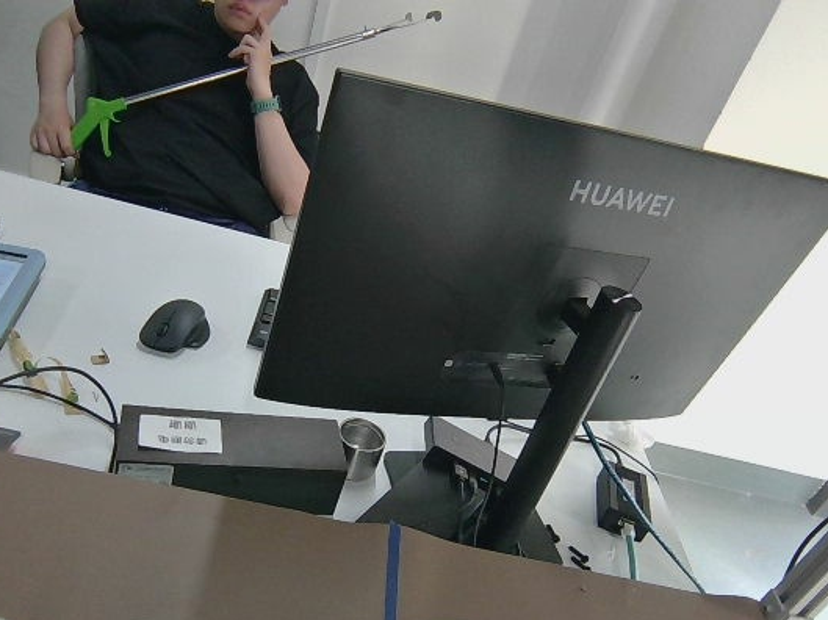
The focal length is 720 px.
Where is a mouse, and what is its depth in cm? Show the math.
Location: (180, 324)
Opposite edges: (143, 325), (208, 325)
Apparent size = 208 - 143 = 65 px
Physical size ≈ 8.2 cm
Depth = focal length * physical size / apparent size = 720 * 8.2 / 65 = 90.8 cm
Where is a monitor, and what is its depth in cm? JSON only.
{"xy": [462, 218], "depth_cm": 59.0}
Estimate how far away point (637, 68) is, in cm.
187.5
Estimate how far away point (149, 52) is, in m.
1.532
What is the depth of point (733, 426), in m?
2.194
